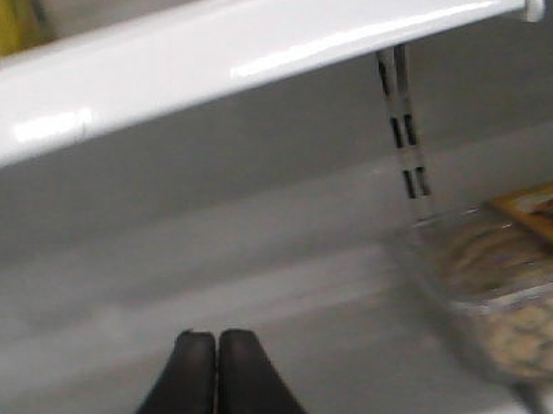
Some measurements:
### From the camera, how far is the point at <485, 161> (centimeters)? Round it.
The point at <485, 161> appears at a camera distance of 61cm.

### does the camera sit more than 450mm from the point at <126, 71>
no

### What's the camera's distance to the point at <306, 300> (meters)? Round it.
The point at <306, 300> lies at roughly 0.65m from the camera.

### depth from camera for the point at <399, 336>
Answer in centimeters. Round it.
Along the camera's viewing axis, the point at <399, 336> is 57cm out.

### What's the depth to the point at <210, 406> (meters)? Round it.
The estimated depth of the point at <210, 406> from the camera is 0.09m.

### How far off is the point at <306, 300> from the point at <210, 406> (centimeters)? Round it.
Measured in 3D, the distance from the point at <210, 406> to the point at <306, 300> is 56cm.

